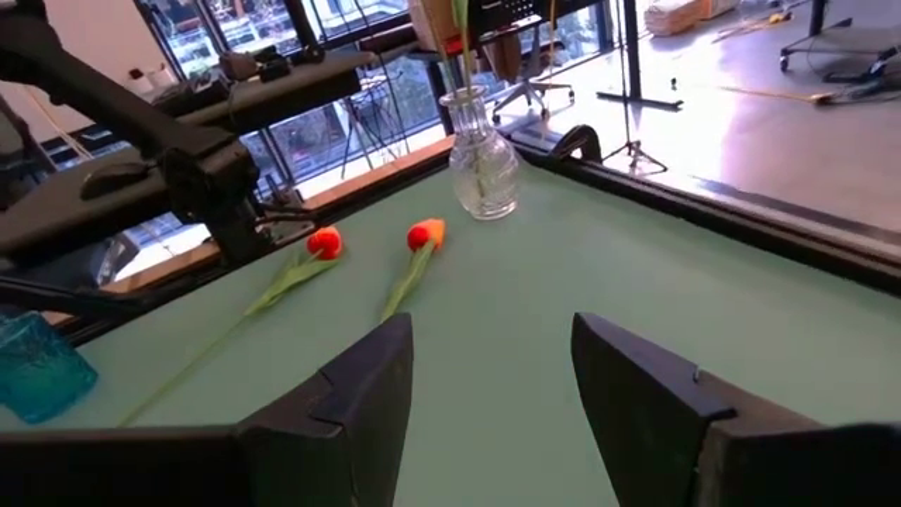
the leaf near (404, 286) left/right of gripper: left
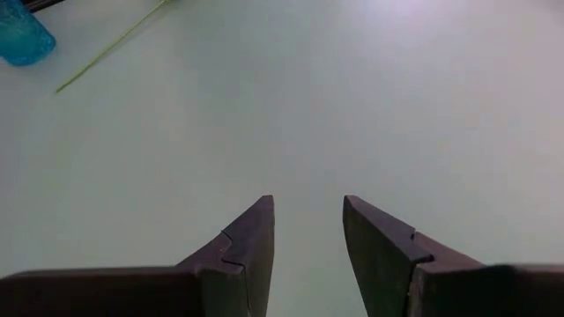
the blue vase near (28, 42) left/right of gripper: left
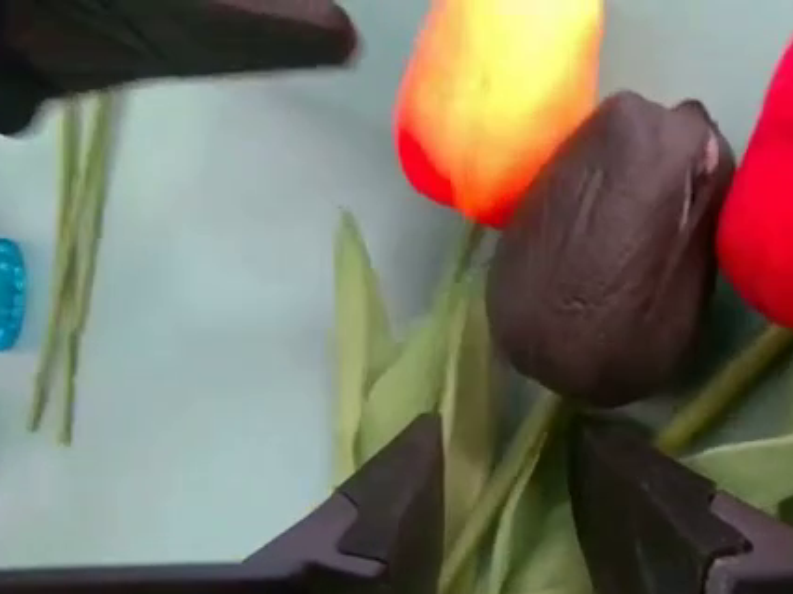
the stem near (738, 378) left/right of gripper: right
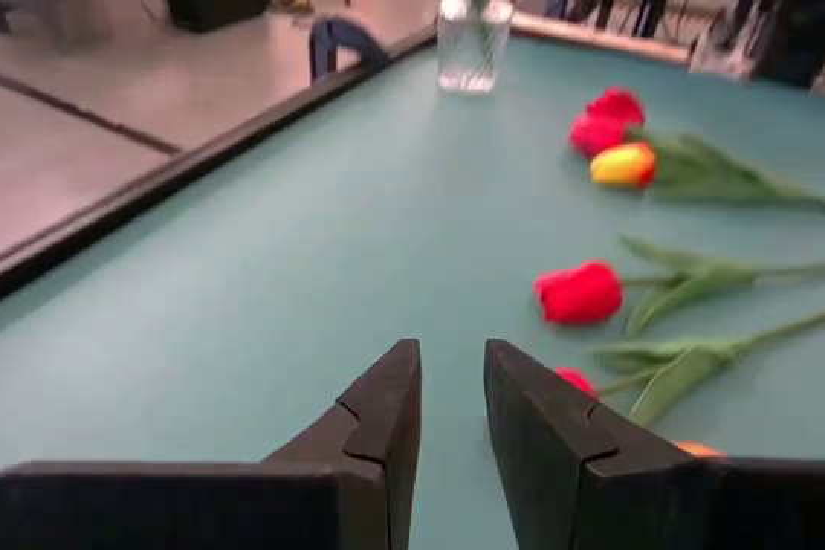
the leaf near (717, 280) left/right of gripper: right
